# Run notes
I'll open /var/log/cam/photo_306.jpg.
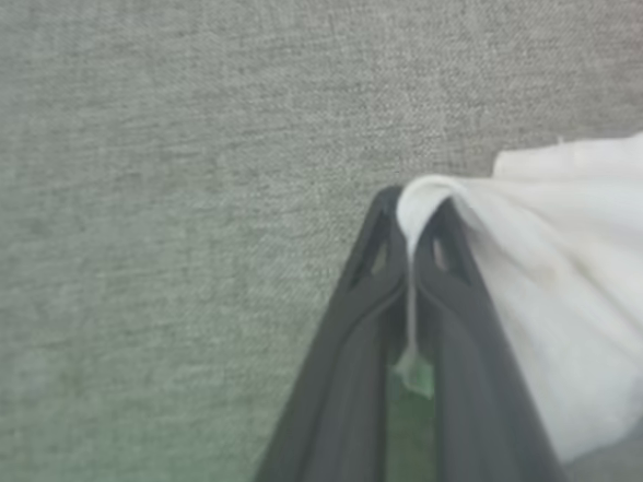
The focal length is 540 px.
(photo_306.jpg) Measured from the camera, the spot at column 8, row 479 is 11 centimetres away.
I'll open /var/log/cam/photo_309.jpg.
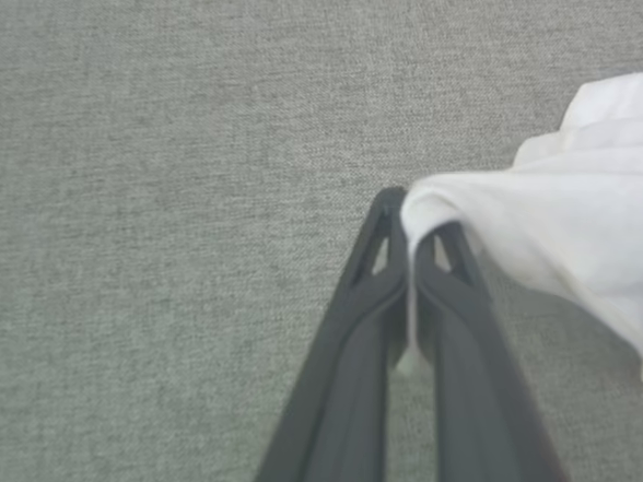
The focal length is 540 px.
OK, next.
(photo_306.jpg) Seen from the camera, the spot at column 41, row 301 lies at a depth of 11 centimetres.
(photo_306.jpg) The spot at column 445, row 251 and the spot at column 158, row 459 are 6 centimetres apart.
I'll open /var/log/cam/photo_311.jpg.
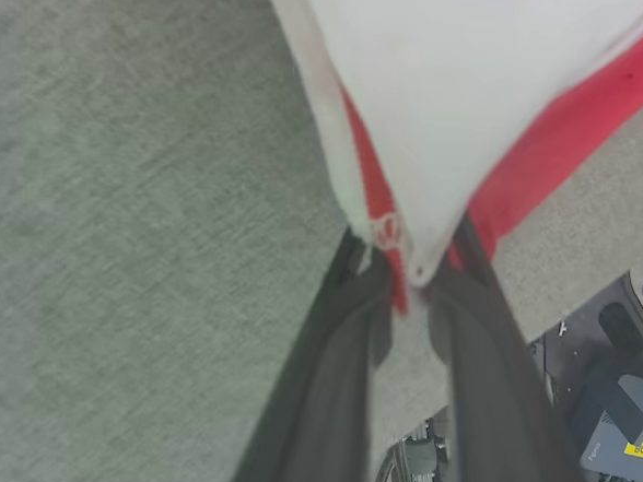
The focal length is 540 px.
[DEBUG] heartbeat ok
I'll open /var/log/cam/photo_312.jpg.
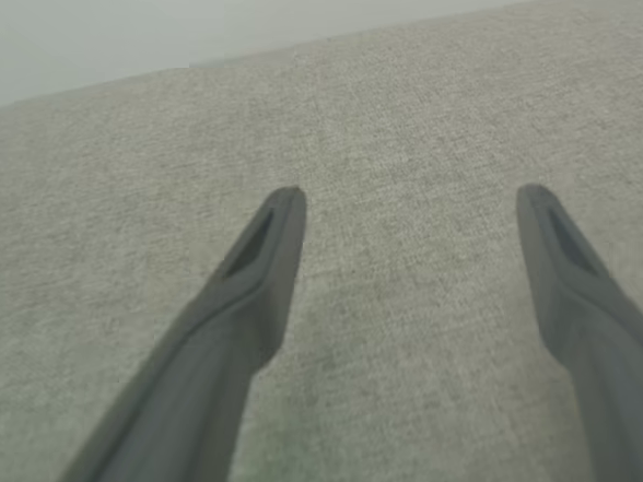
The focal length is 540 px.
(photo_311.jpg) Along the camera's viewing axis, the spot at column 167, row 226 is 11 centimetres out.
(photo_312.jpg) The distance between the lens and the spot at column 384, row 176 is 17 centimetres.
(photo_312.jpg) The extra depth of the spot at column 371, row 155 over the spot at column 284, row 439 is 7 centimetres.
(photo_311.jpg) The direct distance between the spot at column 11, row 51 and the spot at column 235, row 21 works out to 4 centimetres.
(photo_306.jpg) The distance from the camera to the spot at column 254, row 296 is 11 centimetres.
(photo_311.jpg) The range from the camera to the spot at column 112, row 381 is 13 centimetres.
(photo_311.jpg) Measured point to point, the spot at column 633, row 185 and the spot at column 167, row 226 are 11 centimetres apart.
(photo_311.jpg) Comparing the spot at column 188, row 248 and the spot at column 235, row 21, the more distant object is the spot at column 188, row 248.
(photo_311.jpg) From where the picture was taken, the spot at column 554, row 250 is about 13 centimetres away.
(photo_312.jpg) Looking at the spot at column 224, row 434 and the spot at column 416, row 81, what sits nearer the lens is the spot at column 224, row 434.
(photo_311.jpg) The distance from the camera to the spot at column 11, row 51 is 10 centimetres.
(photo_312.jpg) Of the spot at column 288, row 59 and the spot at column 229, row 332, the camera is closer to the spot at column 229, row 332.
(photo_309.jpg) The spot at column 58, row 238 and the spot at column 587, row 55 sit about 18 centimetres from each other.
